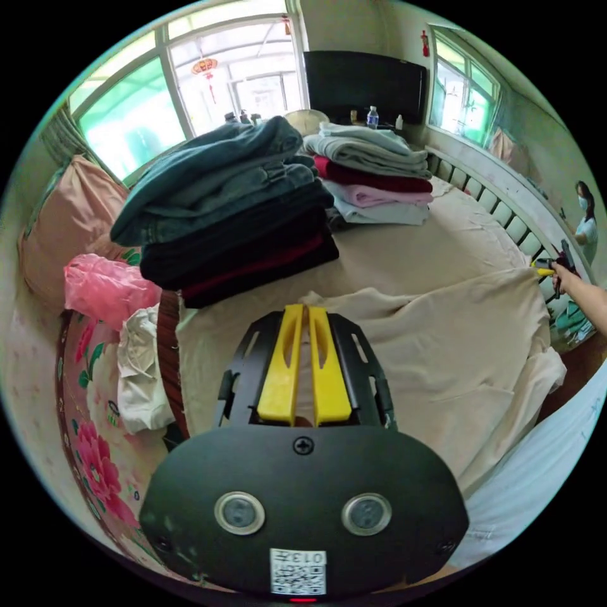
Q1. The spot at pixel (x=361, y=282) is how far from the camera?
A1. The spot at pixel (x=361, y=282) lies at roughly 350 millimeters from the camera.

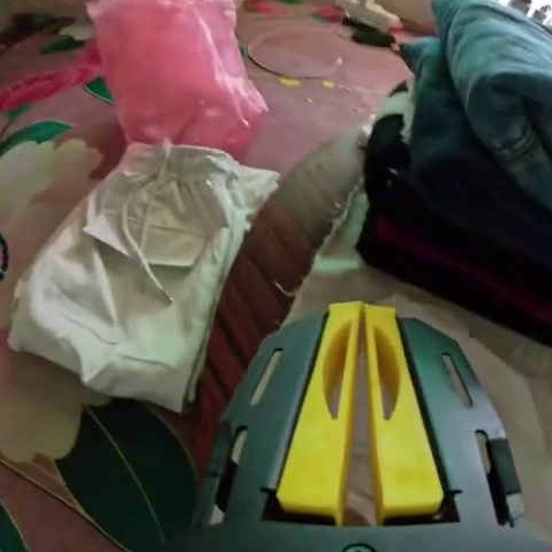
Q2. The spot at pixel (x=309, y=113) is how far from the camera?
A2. The spot at pixel (x=309, y=113) lies at roughly 661 millimeters from the camera.

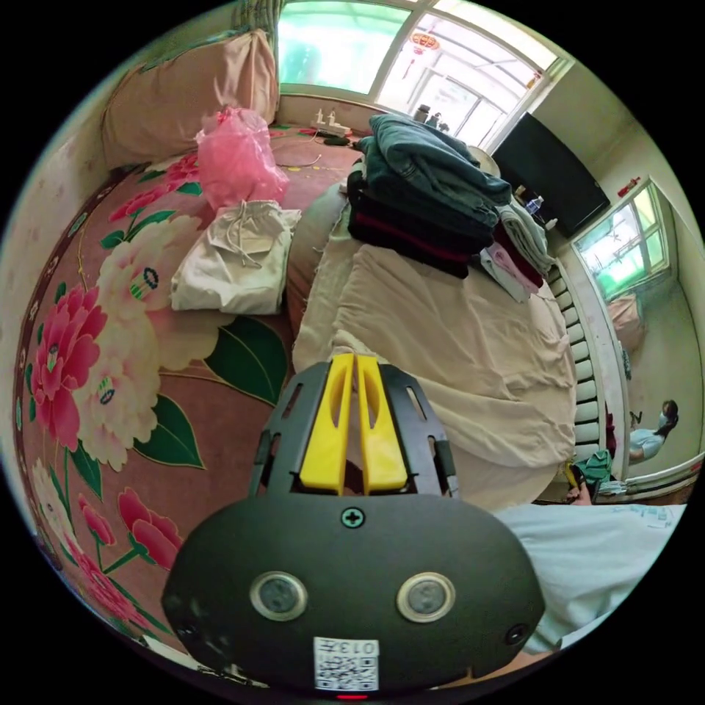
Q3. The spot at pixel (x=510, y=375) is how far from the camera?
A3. The spot at pixel (x=510, y=375) lies at roughly 464 millimeters from the camera.

